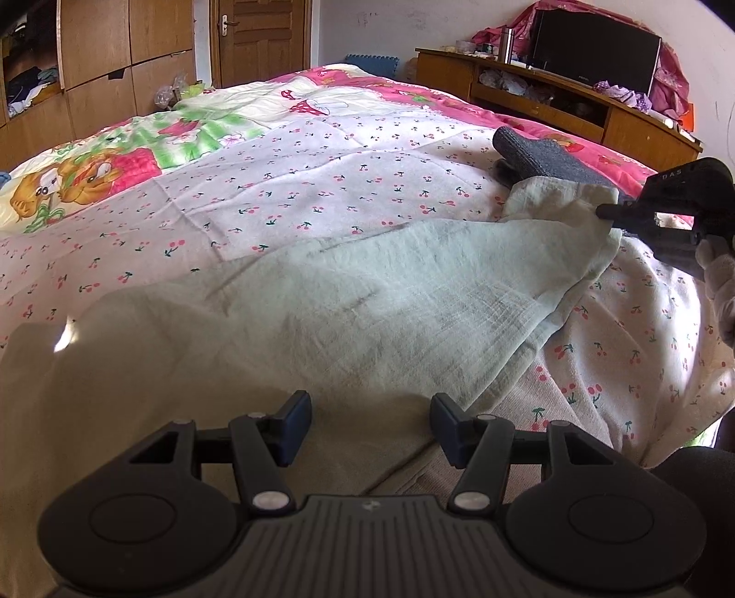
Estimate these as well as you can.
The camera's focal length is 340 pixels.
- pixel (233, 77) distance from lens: 208.9 cm
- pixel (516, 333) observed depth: 19.5 cm
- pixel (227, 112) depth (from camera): 57.0 cm
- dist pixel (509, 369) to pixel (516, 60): 181.5 cm
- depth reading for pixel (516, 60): 123.0 cm
